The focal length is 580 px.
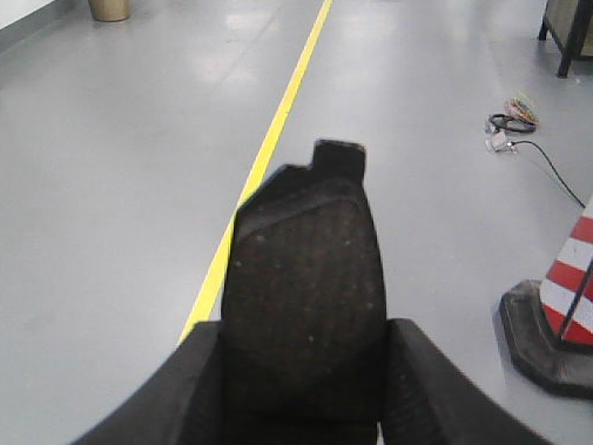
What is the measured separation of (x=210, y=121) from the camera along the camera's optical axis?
2521 mm

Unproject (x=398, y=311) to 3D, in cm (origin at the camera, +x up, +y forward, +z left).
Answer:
(-24.7, 159.5, -28.2)

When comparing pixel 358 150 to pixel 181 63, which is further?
pixel 181 63

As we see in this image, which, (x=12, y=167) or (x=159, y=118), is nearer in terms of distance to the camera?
(x=12, y=167)

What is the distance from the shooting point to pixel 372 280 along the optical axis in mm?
119

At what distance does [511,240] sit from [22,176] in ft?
5.679

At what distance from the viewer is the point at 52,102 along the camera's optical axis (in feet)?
8.778

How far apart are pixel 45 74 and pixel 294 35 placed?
139.7 cm

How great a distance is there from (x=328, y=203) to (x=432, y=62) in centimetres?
321.2

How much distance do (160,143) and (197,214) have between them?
1.775ft

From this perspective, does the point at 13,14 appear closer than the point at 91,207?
No

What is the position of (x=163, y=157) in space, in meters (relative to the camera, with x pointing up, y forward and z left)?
(0.252, 2.265, 0.516)

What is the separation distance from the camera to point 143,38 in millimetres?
3414

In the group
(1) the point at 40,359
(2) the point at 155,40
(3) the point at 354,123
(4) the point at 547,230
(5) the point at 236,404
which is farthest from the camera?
(2) the point at 155,40

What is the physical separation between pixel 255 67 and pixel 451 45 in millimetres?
1177

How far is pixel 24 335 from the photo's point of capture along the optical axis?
1.513 m

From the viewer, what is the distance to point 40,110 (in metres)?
2.606

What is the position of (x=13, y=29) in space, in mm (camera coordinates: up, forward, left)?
(1067, 3238, 1563)

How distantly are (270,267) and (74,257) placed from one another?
1.781 m

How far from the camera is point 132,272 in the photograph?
170.9 centimetres

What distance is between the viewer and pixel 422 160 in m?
2.283

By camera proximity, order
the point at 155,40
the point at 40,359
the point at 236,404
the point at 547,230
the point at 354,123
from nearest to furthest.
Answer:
1. the point at 236,404
2. the point at 40,359
3. the point at 547,230
4. the point at 354,123
5. the point at 155,40

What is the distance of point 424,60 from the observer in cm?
316.1
